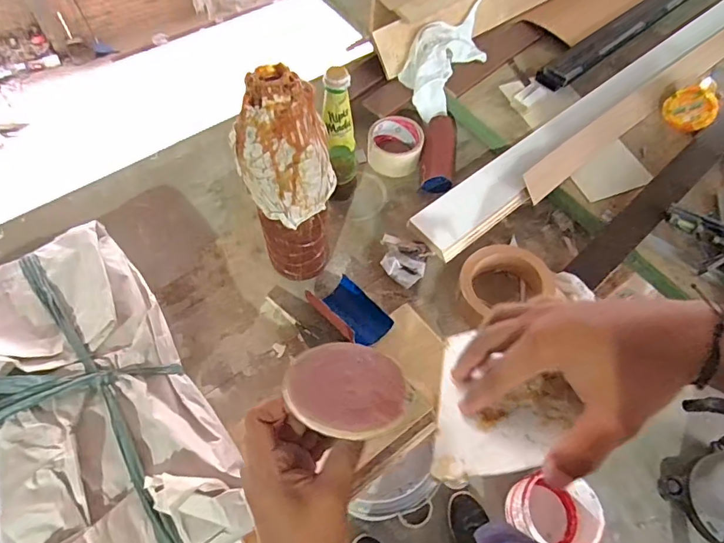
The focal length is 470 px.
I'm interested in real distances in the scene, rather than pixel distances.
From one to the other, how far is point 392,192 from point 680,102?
19.04 inches

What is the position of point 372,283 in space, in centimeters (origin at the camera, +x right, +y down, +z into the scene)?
(1.4, 1.7, 66.0)

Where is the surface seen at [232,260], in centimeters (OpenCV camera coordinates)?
(-18.8, -1.7, 67.7)

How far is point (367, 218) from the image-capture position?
0.716 meters

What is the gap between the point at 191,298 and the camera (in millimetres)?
643

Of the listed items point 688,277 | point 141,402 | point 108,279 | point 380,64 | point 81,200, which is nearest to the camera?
point 141,402

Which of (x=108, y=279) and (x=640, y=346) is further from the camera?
(x=108, y=279)

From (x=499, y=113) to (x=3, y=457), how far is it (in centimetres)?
79.7

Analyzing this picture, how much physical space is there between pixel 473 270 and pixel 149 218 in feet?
1.570

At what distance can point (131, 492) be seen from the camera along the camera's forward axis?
417 mm

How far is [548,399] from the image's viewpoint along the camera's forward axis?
1.029ft

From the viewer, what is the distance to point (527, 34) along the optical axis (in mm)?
896

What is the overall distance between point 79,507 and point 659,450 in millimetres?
1463

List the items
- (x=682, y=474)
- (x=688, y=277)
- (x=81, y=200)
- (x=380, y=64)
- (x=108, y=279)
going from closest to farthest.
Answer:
1. (x=108, y=279)
2. (x=688, y=277)
3. (x=81, y=200)
4. (x=380, y=64)
5. (x=682, y=474)

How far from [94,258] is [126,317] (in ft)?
0.269

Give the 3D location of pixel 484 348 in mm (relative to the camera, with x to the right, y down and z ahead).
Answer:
(88, 55, 336)

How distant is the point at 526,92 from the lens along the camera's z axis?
30.83 inches

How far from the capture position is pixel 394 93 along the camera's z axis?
802 mm

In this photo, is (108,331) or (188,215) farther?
(188,215)

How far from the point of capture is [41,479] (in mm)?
408

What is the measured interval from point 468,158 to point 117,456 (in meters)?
0.641

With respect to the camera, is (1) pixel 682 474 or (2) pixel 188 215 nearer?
(2) pixel 188 215

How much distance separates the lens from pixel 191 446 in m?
0.430
